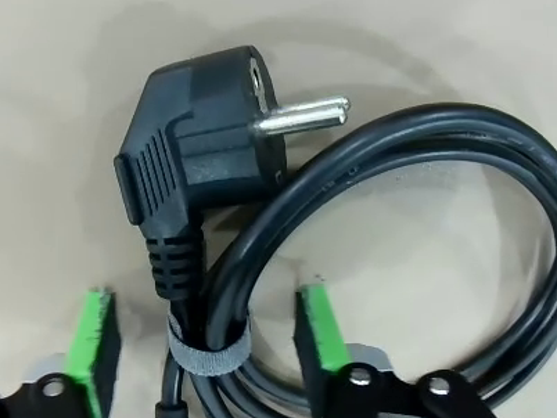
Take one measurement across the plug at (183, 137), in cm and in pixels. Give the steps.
Real size ≈ 3.4 cm
Endpoints: (139, 100), (256, 200)
Size in pixels = √((256 - 139)² + (200 - 100)²) = 154 px
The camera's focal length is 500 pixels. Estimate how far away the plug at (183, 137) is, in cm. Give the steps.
Distance from the camera = focal length × real size / size in pixels = 500 × 3.4 / 154 = 11.0 cm
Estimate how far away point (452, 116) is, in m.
0.110
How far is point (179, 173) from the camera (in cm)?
10.9
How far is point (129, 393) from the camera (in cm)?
16.4
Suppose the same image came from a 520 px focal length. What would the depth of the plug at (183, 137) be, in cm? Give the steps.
Distance from the camera = focal length × real size / size in pixels = 520 × 3.4 / 154 = 11.5 cm
